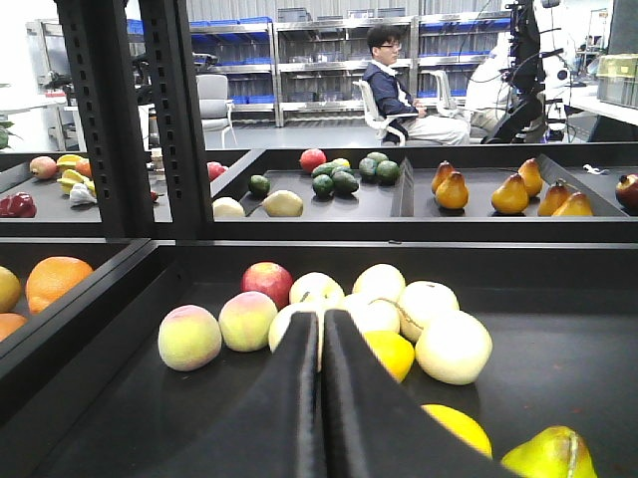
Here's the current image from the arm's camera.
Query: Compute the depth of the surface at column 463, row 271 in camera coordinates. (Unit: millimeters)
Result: 780 millimeters.
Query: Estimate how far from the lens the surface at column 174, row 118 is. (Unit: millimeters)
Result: 789 millimeters.
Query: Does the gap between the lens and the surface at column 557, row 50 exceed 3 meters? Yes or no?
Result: No.
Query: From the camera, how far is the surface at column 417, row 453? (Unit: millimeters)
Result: 64 millimeters.
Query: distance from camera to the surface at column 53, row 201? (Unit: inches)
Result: 53.8 inches.
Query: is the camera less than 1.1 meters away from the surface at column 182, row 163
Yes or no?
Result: Yes.
